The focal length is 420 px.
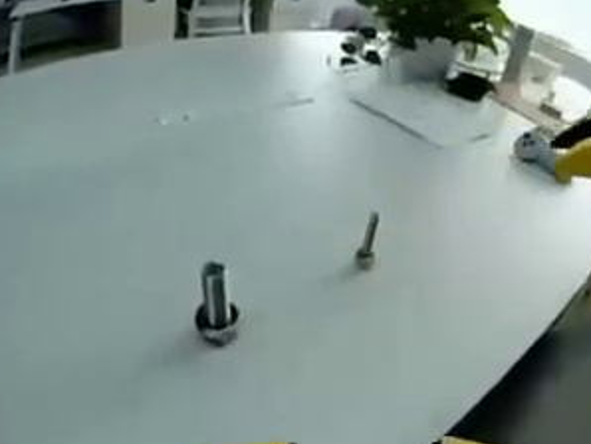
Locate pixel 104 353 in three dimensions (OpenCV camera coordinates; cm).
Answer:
(-15.8, 10.2, 30.3)

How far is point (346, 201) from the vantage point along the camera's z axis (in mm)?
516

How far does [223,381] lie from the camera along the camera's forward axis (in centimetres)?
29.8

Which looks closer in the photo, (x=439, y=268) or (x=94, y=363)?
(x=94, y=363)

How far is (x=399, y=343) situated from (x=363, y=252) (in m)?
0.106

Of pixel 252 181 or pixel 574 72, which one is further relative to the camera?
pixel 574 72

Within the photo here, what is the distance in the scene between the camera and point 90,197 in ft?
1.553

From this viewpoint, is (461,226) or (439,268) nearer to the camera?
(439,268)

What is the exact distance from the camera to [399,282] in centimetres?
40.6

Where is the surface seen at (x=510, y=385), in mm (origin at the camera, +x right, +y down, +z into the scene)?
(190, 145, 318)

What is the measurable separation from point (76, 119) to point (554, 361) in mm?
778

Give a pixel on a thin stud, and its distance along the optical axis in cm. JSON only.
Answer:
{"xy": [367, 238], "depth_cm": 41.4}

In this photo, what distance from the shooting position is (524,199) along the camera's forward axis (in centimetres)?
58.8

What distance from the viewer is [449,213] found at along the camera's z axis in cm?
52.2

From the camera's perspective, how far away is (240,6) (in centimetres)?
294.4

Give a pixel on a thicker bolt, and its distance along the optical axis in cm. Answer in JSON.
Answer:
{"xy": [217, 302], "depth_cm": 30.8}

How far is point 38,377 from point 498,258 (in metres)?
0.492

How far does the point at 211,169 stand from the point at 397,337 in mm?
329

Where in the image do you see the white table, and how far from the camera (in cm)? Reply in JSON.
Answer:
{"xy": [94, 153], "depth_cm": 55.8}

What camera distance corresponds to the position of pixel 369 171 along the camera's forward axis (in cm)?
58.6
